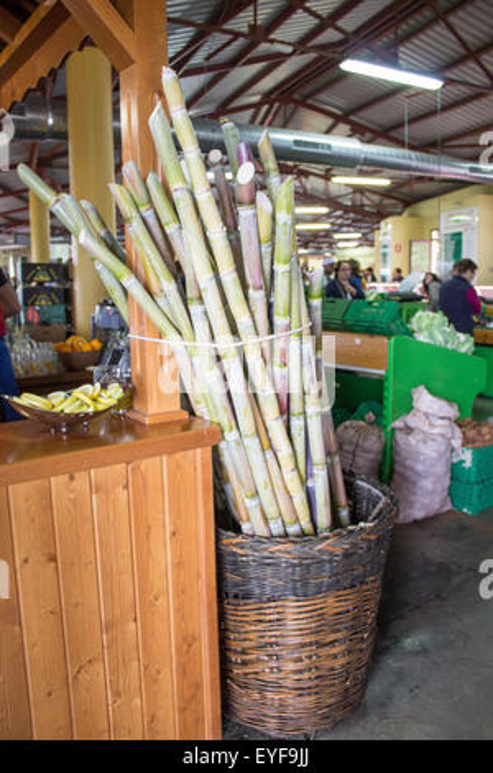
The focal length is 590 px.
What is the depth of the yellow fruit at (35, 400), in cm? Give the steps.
Edge pixels: (19, 397), (52, 405)
Real span ≈ 10.2 cm
Span in the image = √((52 − 19)² + (405 − 397)²) = 34 px
Depth = focal length × real span / span in the image = 590 × 10.2 / 34 = 177.0 cm
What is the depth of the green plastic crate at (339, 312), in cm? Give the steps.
Edge pixels: (338, 299), (338, 331)
Real span ≈ 25.0 cm
Span in the image = 331 − 299 = 32 px
Depth = focal length × real span / span in the image = 590 × 25.0 / 32 = 460.9 cm
